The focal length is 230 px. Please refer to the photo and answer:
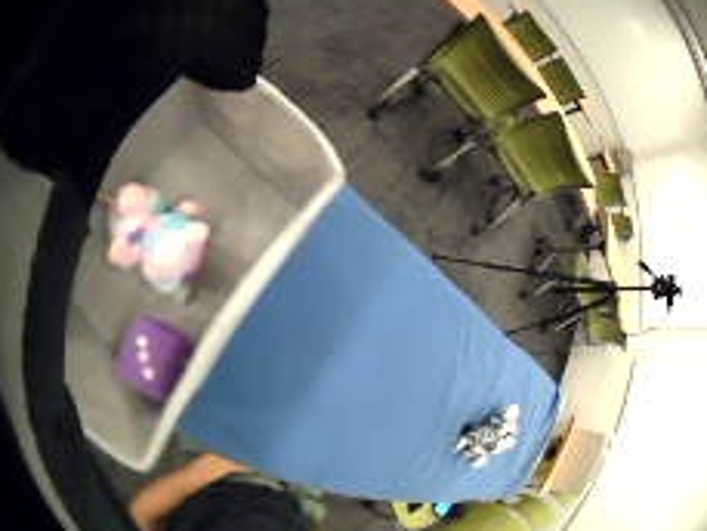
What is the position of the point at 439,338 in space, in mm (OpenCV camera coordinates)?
(147, 124, 368)

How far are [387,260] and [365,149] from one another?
3.554 ft

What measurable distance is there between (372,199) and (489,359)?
0.992m

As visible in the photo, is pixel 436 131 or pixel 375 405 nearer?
pixel 375 405

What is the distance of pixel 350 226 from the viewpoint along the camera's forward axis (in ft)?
1.158

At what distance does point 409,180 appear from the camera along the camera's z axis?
1.292 meters

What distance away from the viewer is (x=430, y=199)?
132.6 cm

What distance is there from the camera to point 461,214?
1.387m

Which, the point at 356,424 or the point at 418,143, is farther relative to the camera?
the point at 418,143

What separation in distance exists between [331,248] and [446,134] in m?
1.565

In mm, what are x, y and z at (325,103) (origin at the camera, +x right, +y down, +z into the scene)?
(-187, -937, 1206)

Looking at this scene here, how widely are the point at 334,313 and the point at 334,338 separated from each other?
1.40 inches

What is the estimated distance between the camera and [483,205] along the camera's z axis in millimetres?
1466

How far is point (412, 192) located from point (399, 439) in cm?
122.8

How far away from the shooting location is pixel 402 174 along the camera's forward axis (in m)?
1.285

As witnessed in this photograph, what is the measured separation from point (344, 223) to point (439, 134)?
148.5 cm

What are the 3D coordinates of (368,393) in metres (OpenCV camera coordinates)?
(0.019, 0.197, 0.325)

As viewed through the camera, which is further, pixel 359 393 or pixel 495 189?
pixel 495 189

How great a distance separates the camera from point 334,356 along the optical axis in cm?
32.0

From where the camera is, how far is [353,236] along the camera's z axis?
352 millimetres

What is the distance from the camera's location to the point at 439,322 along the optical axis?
372 millimetres
